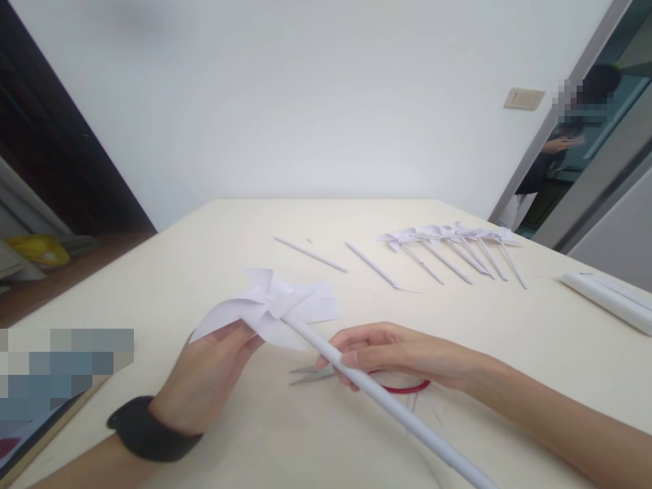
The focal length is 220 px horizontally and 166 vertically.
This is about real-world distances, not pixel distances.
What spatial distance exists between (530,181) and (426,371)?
6.182ft

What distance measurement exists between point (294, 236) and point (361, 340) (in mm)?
402

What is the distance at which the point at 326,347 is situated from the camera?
0.601 ft

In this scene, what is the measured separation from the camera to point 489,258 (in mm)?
441

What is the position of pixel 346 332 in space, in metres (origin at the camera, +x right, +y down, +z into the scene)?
(0.020, 0.113, 0.204)

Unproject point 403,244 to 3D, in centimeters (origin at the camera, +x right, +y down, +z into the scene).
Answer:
(19.1, -0.1, 50.9)

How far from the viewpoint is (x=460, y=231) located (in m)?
0.549

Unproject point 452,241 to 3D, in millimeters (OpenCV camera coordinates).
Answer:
(332, -10, 525)

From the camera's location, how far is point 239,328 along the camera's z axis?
204 mm

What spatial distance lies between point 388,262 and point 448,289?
0.422 feet

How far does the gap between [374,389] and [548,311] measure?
0.340m

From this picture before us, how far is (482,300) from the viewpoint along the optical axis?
323 millimetres

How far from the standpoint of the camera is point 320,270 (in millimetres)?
411

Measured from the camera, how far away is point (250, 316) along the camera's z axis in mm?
203

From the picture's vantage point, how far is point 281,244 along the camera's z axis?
51.3 cm

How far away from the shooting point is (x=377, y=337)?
19.5cm

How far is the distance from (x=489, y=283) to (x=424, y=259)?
13.2cm
